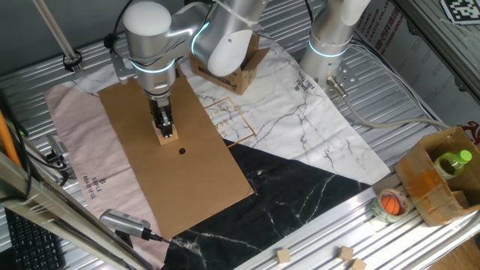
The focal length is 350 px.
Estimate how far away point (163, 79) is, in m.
0.81
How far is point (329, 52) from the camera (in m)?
1.07
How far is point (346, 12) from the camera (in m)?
0.92
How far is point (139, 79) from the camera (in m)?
0.82
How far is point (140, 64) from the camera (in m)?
0.76
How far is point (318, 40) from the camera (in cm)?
105.5
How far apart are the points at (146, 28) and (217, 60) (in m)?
0.15
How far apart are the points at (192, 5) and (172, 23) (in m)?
0.08
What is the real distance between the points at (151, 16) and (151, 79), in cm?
17.7
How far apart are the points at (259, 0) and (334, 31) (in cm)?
41.2
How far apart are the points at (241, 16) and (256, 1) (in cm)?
4.0
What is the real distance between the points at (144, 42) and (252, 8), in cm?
22.9
